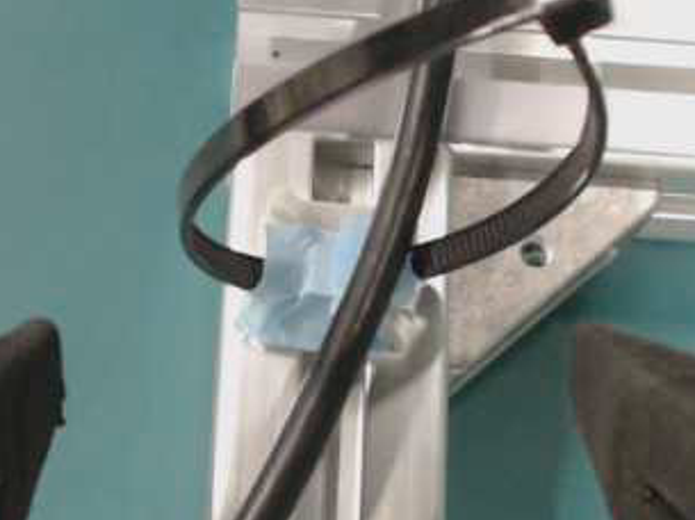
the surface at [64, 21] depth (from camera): 224 mm
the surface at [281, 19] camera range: 199 mm
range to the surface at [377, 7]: 198 mm
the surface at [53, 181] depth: 216 mm
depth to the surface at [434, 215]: 187 mm
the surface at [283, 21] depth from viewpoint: 199 mm
